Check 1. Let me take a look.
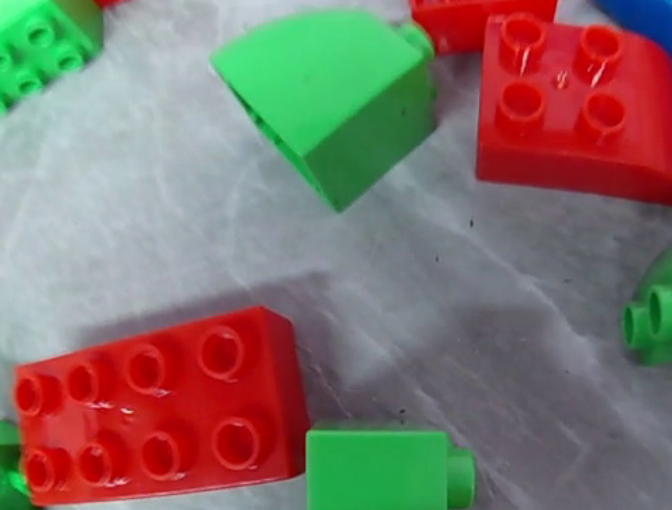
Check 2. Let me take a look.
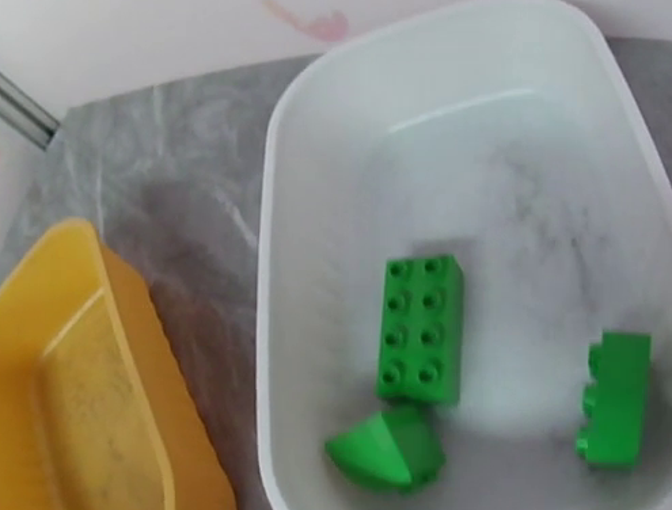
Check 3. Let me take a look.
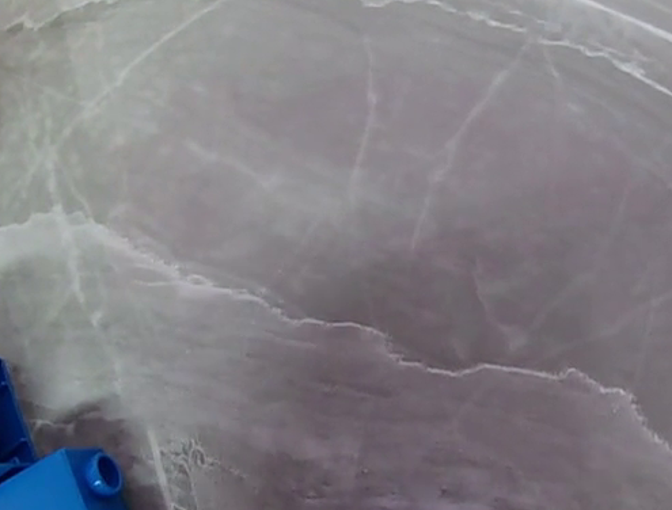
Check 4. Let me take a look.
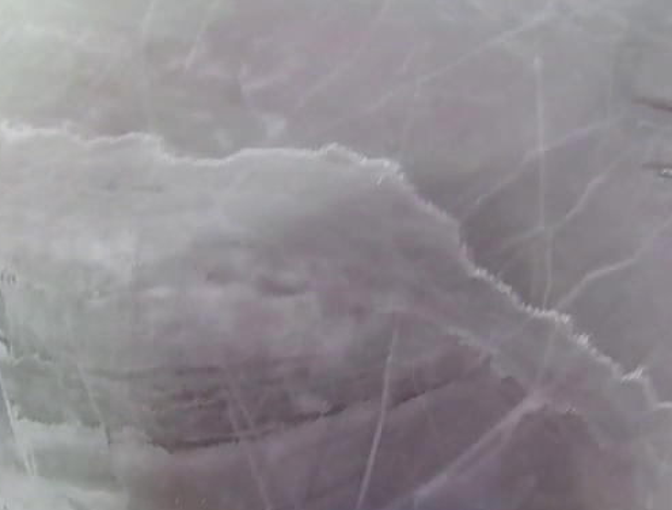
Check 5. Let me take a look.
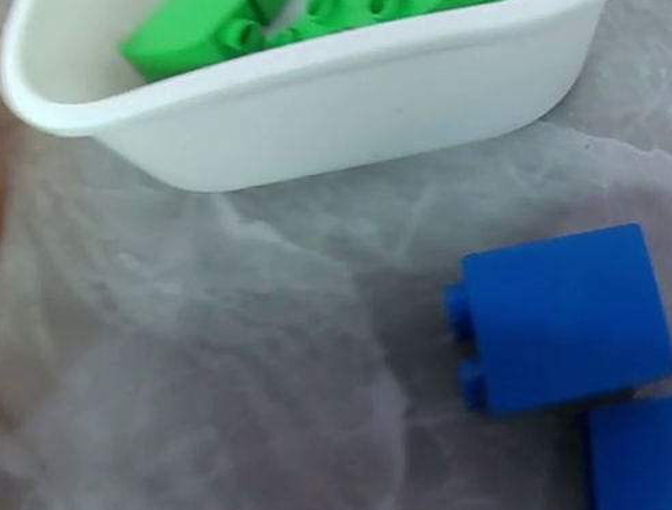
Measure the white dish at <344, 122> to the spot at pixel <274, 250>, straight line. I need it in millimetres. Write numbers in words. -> forty-seven millimetres
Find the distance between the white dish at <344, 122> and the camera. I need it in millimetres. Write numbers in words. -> one hundred twenty-three millimetres
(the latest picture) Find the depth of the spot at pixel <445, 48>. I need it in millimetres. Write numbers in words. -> ninety-three millimetres
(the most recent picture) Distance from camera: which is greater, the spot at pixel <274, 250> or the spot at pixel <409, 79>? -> the spot at pixel <274, 250>
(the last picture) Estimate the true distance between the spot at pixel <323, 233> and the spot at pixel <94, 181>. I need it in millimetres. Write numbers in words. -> eighty-eight millimetres
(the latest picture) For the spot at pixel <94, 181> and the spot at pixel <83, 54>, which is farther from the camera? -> the spot at pixel <94, 181>
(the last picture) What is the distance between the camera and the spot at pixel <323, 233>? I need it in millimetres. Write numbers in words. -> one hundred fifty-five millimetres
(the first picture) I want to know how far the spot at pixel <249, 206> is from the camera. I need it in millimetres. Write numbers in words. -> one hundred twenty-nine millimetres
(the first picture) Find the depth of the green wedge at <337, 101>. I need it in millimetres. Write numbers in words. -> ninety-seven millimetres
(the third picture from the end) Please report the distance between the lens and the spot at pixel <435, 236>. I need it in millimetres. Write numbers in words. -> one hundred fifteen millimetres
